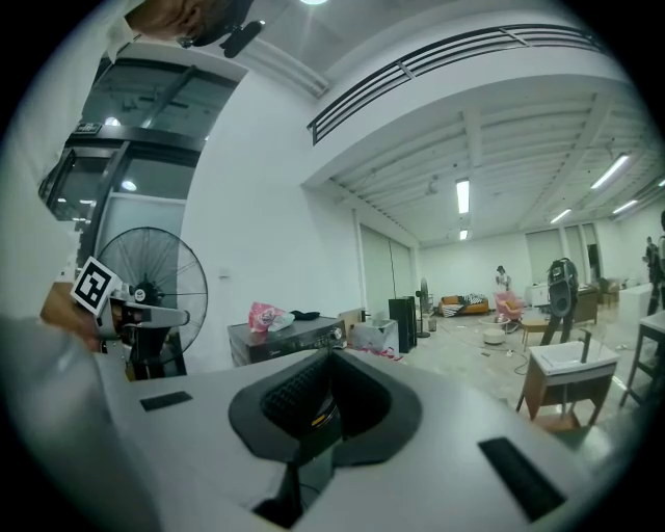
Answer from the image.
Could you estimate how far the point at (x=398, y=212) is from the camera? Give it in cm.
339
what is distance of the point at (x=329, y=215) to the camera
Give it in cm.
223
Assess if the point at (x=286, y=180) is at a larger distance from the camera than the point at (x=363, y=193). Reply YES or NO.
NO
